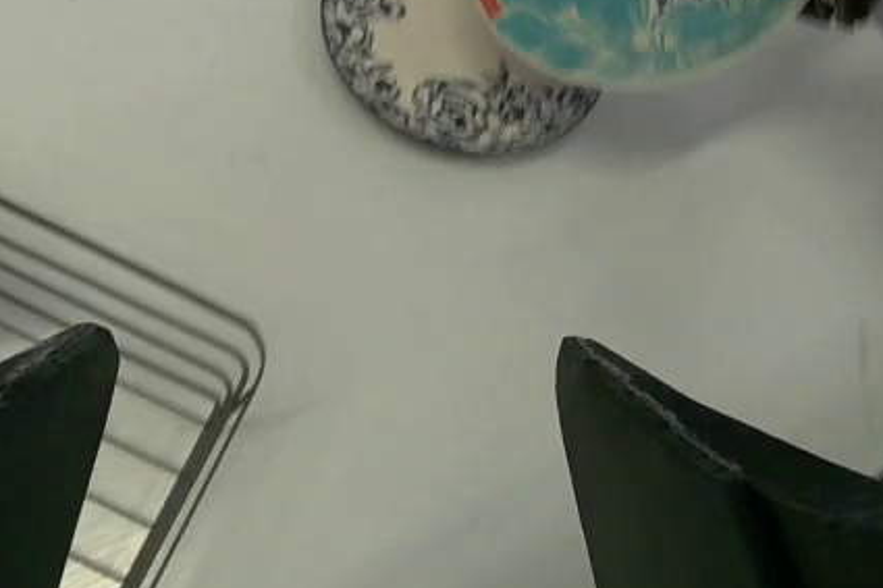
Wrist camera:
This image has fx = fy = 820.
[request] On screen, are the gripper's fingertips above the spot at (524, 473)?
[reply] yes
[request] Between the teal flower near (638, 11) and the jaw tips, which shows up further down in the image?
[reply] the jaw tips
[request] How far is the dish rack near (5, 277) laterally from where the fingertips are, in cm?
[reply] 21.1 left
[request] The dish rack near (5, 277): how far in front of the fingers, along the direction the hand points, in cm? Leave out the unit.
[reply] 21.7
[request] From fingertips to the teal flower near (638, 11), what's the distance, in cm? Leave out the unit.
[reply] 44.6
